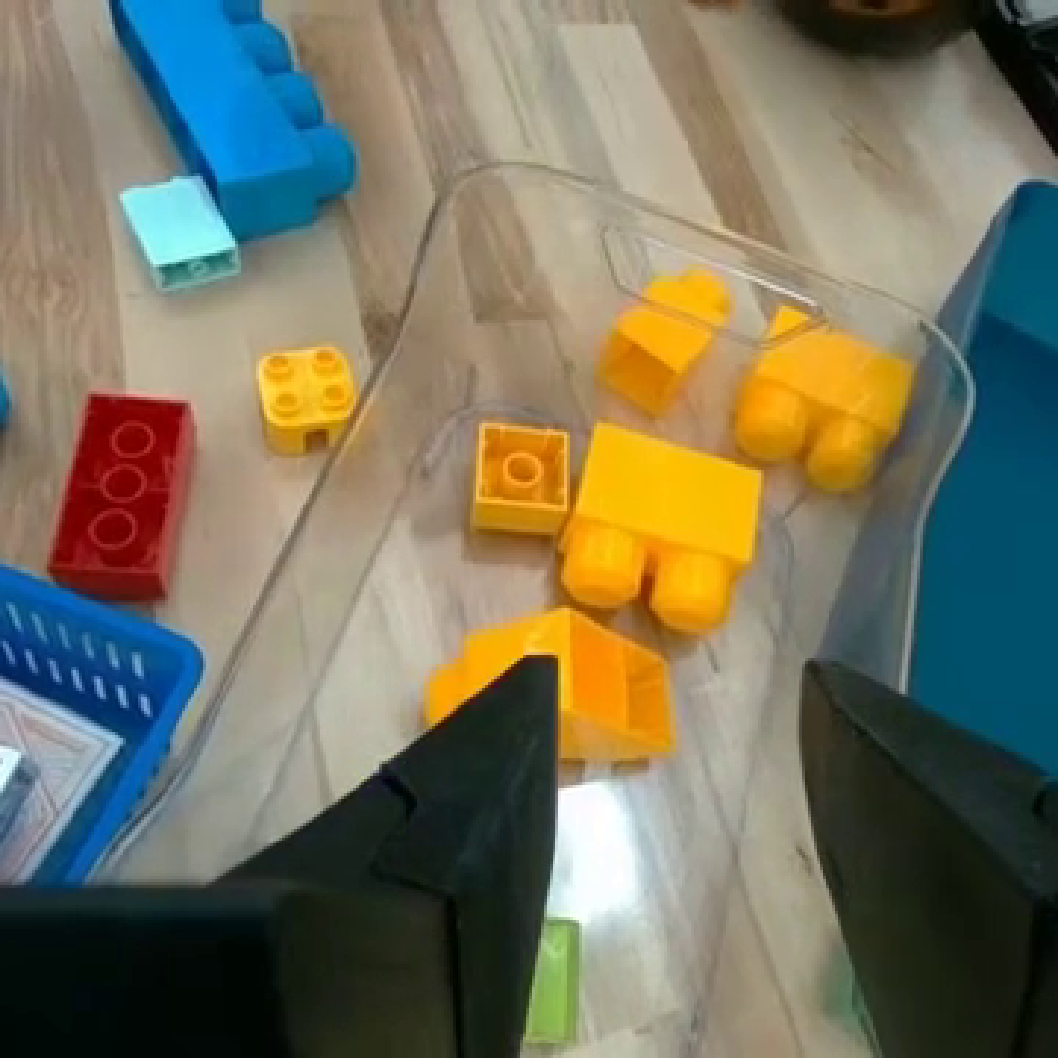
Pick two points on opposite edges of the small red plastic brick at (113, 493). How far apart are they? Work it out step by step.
True size ≈ 3.6 cm
Edge pixels: (64, 483), (182, 508)
Size in the image = √((182 − 64)² + (508 − 483)²) = 121 px
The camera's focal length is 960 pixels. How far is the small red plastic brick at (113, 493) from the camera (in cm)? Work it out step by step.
Distance = focal length × true size / size in the image = 960 × 3.6 / 121 = 28.6 cm
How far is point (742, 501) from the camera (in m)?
0.338
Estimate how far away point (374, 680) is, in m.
0.314
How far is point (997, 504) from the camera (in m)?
0.413
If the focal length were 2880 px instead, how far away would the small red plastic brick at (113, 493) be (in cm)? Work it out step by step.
Distance = focal length × true size / size in the image = 2880 × 3.6 / 121 = 85.7 cm
